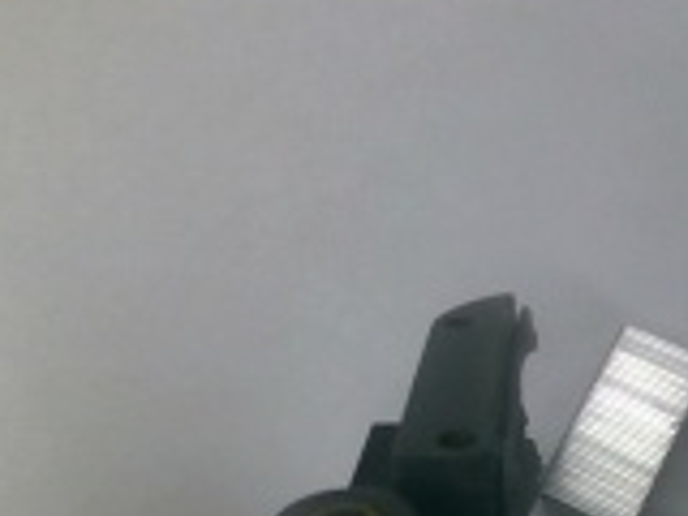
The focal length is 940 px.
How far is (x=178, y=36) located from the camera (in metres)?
0.170

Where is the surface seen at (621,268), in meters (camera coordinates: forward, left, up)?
(0.127, -0.039, -0.001)

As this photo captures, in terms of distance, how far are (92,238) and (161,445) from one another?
0.037 meters

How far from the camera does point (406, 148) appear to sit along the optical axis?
0.147 m

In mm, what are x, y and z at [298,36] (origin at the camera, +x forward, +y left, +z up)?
(163, 7, 37)

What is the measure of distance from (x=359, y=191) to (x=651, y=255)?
4.5 centimetres

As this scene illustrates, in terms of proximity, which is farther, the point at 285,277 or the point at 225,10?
the point at 225,10

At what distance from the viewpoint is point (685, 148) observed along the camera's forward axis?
0.133 meters

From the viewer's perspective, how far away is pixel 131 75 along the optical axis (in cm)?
16.9

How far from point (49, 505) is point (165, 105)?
6.6cm

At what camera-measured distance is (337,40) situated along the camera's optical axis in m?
0.161

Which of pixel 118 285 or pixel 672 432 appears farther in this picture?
pixel 118 285

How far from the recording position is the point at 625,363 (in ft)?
0.382

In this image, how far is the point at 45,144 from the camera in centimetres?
16.6

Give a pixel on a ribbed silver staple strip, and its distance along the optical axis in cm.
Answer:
[625, 432], 11.2 cm

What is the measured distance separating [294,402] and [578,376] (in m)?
0.039

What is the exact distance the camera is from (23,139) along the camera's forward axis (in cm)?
16.8
